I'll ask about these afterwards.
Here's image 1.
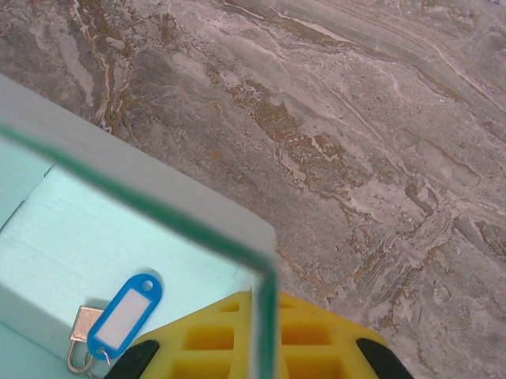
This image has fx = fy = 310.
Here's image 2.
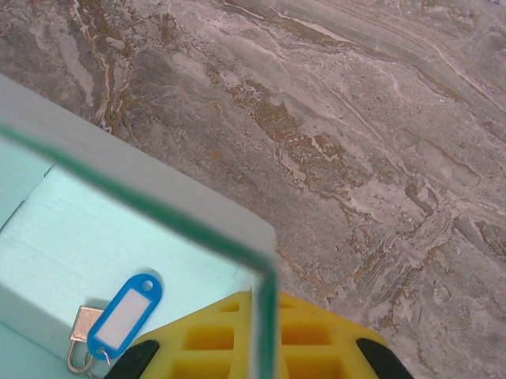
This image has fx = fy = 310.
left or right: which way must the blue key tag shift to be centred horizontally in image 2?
right
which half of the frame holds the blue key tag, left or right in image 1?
left
